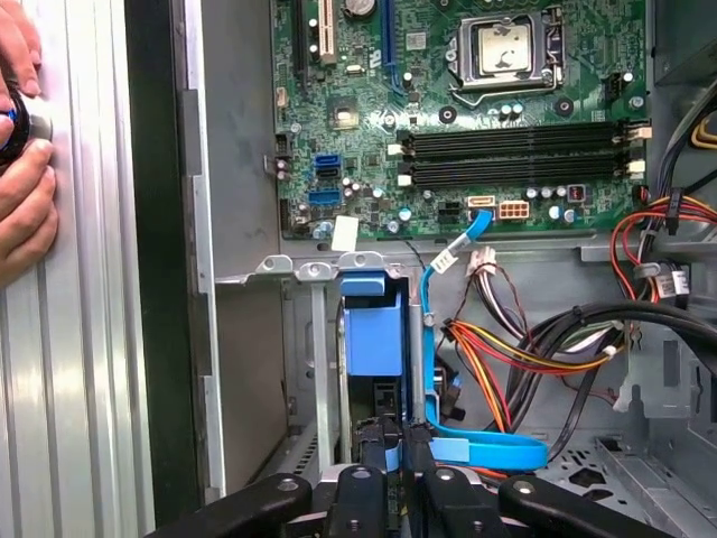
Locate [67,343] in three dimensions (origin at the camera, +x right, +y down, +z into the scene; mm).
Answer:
(-244, 58, 369)

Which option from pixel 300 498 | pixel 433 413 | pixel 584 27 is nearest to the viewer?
pixel 300 498

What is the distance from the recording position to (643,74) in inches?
11.12

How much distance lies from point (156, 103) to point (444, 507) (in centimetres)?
16.2

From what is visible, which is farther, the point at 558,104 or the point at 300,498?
the point at 558,104

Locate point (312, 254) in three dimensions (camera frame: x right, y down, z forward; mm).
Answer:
(-34, -14, 323)

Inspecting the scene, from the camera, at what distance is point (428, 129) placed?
303mm

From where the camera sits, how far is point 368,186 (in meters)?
0.311

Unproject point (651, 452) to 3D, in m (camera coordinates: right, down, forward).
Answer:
(0.196, 0.119, 0.293)

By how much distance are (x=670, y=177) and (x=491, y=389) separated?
0.177 metres

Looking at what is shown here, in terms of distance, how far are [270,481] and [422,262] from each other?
225 mm

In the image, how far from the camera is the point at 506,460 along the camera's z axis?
0.163m

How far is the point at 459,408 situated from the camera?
0.324 m

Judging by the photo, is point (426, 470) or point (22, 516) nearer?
point (426, 470)

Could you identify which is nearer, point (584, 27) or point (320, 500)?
point (320, 500)

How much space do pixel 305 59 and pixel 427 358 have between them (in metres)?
0.222

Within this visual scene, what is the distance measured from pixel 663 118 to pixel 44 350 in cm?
50.5

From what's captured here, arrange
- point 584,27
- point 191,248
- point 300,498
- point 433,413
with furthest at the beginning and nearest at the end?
point 584,27
point 433,413
point 191,248
point 300,498

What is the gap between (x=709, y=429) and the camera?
23.9 centimetres

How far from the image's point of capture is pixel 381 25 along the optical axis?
0.297 meters

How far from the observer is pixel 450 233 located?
0.309 m

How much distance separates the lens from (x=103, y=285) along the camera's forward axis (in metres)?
0.362

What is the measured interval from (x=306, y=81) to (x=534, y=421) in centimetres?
29.2
